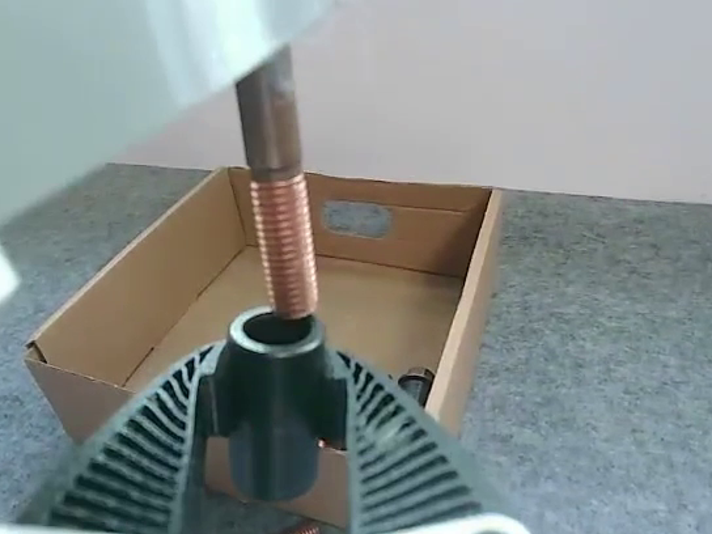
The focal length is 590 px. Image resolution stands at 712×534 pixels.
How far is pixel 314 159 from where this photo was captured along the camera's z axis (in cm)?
48.3

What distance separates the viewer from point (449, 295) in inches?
14.07

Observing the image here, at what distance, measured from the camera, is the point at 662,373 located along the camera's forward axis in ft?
1.006

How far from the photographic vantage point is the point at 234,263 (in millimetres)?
394

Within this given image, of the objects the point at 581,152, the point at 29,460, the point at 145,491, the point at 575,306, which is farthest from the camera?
the point at 581,152

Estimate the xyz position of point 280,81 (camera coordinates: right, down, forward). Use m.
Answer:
(-0.012, -0.030, 0.095)

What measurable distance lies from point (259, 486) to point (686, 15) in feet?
1.208

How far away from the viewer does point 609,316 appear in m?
0.342

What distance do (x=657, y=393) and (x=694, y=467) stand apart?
4.1cm

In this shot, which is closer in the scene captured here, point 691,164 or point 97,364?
point 97,364

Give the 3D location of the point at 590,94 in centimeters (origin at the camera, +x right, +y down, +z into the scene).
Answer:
(15.2, -11.2, 39.2)

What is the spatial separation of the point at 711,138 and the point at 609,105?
0.214 feet

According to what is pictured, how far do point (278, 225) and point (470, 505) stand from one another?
5.4 centimetres

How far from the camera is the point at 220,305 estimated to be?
362mm

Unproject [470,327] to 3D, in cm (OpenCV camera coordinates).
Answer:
(5.1, 2.7, 27.0)

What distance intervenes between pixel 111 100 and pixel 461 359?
0.700 feet

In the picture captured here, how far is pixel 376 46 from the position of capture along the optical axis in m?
0.412

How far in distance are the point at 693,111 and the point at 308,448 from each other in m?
0.369

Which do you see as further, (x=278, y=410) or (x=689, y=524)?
(x=689, y=524)

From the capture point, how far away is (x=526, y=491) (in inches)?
10.35

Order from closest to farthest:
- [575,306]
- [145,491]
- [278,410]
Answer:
[145,491] → [278,410] → [575,306]

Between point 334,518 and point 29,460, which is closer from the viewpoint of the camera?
point 334,518

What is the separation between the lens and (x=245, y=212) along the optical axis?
15.45 inches
